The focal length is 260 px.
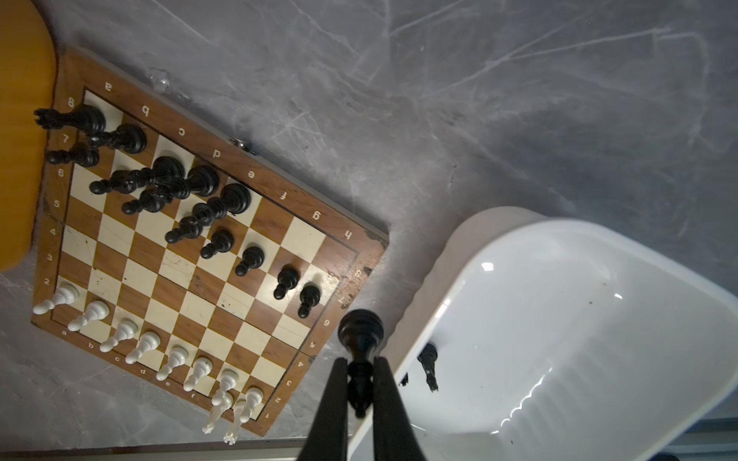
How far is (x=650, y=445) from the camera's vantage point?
15.7 cm

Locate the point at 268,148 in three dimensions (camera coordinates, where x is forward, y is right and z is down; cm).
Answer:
(18.5, -6.6, -5.0)

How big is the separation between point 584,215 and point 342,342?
0.18 metres

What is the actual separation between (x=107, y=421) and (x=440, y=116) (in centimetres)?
47.0

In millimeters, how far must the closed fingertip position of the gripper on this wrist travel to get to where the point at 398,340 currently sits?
102

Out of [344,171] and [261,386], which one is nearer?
[344,171]

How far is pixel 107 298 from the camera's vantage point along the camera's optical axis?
221 mm

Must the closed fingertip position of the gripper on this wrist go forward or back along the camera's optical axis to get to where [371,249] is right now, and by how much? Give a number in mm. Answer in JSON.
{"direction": "forward", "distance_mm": 92}

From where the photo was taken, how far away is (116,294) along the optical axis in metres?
0.22

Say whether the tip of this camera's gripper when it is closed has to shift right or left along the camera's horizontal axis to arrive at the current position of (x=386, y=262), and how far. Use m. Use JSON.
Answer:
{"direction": "right", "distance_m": 0.022}

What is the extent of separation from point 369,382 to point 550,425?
0.744 ft

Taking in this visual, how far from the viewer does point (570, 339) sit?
213 millimetres

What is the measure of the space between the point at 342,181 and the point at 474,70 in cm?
10.6

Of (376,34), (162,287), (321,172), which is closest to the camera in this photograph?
(376,34)

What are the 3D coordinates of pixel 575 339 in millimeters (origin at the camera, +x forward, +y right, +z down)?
(212, 177, 90)

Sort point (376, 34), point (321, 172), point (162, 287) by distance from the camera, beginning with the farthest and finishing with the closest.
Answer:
point (162, 287)
point (321, 172)
point (376, 34)

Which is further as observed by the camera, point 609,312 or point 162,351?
point 162,351

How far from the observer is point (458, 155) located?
17.5cm

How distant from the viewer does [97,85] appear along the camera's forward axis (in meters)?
0.17

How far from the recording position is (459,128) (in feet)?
0.56

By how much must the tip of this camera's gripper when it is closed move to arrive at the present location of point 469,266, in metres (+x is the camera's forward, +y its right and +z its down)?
(0.035, 0.056, -0.030)

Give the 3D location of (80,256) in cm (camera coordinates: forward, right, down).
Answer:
(21.0, -22.7, 2.5)

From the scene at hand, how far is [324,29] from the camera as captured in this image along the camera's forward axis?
0.522 ft

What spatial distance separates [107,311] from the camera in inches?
8.80

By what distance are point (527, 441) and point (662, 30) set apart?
11.47 inches

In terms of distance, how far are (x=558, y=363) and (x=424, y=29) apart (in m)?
0.26
